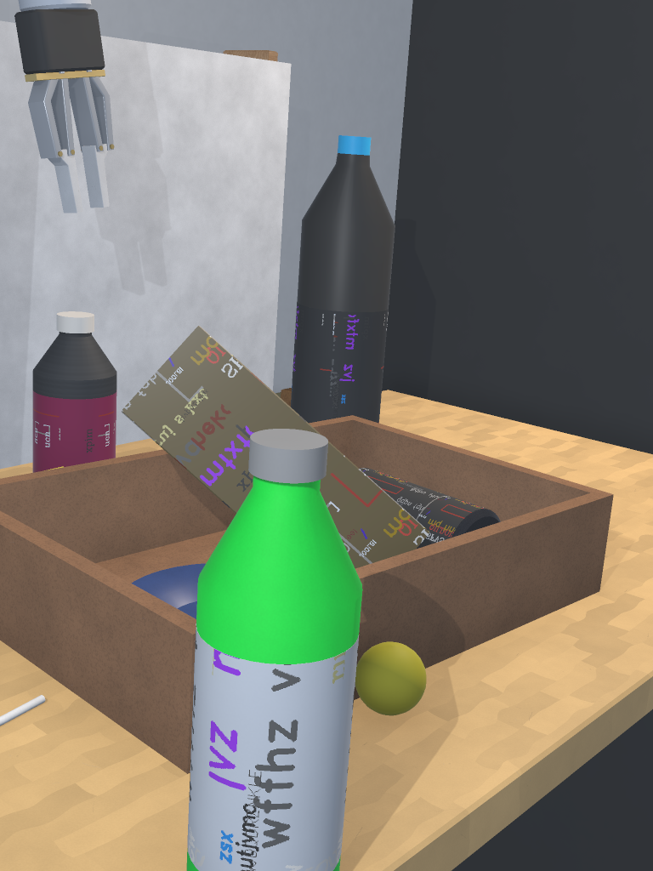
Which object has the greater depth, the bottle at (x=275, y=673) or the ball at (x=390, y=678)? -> The ball.
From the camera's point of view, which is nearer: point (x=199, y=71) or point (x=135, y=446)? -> Point (x=135, y=446).
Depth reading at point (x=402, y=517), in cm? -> Around 66.4 cm.
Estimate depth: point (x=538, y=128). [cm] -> Around 121.5 cm.
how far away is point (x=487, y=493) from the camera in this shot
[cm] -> Around 84.5 cm.
